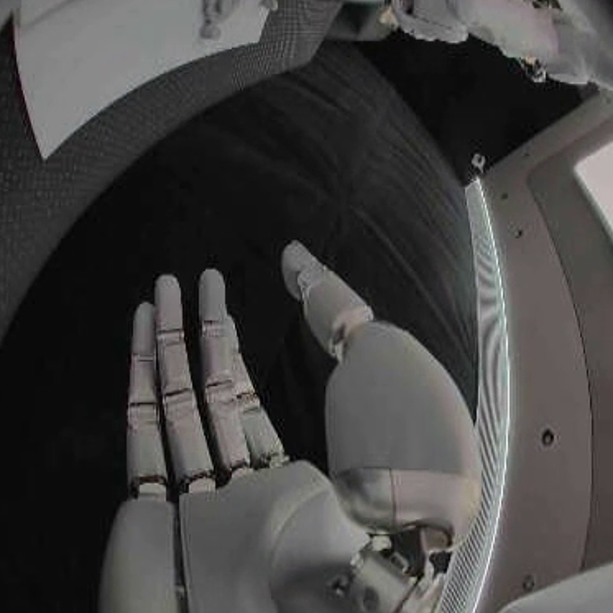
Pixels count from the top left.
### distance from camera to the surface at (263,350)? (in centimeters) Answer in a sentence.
The camera is separated from the surface at (263,350) by 54.2 cm.

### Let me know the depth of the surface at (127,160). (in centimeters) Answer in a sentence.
The distance from the camera to the surface at (127,160) is 21.6 cm.

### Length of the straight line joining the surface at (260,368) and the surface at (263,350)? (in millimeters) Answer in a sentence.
The distance separating the surface at (260,368) and the surface at (263,350) is roughly 38 mm.

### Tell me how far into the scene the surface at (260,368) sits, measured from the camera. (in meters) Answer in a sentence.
The surface at (260,368) sits 0.539 m from the camera.

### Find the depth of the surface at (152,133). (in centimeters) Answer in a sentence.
From the viewpoint of this photo, the surface at (152,133) is 23.4 cm away.

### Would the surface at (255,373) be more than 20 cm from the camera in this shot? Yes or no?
Yes.

